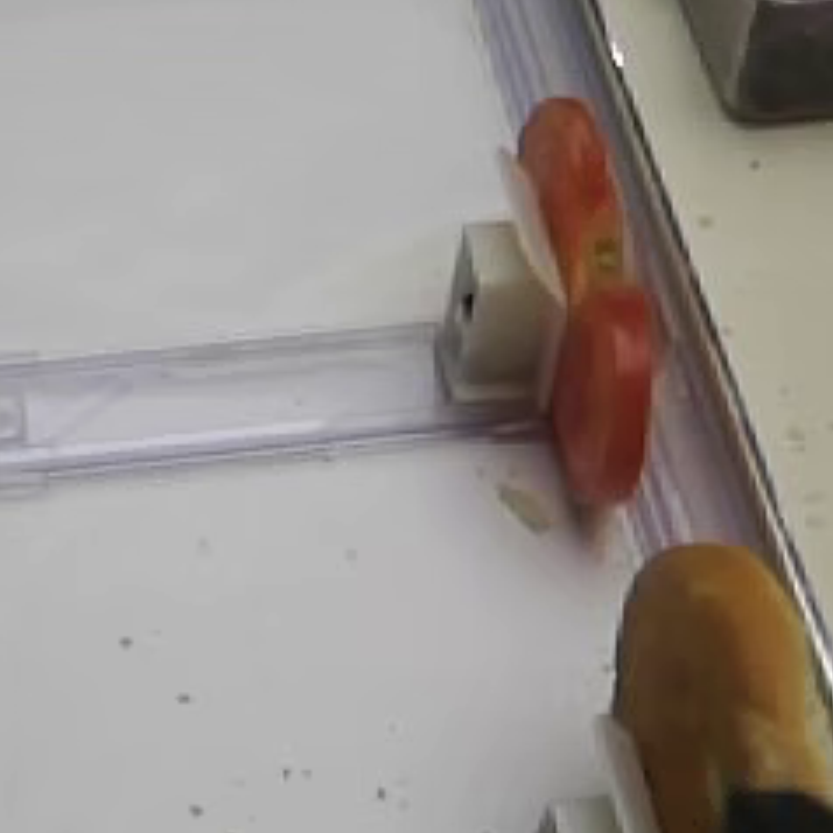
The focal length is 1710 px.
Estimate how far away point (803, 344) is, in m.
0.41
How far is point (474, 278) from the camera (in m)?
0.38
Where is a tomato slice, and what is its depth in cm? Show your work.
Position in the image: (603, 365)
Endpoints: (595, 506), (608, 289)
Span in pixels = √((608 - 595)² + (506 - 289)²) = 217 px
True span ≈ 4.5 cm
Distance from the camera = focal length × true span / span in pixels = 1710 × 4.5 / 217 = 35.5 cm
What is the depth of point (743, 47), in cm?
43.7
